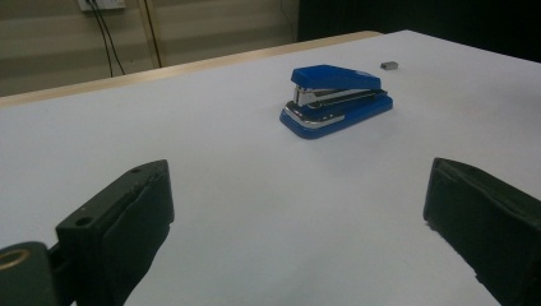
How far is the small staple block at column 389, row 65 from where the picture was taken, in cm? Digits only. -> 42.3
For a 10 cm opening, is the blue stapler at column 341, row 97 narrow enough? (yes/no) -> Yes.
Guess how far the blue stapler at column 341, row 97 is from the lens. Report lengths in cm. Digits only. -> 29.5
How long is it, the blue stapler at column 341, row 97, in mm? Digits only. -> 112
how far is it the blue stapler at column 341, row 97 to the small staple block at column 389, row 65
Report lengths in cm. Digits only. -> 18.4
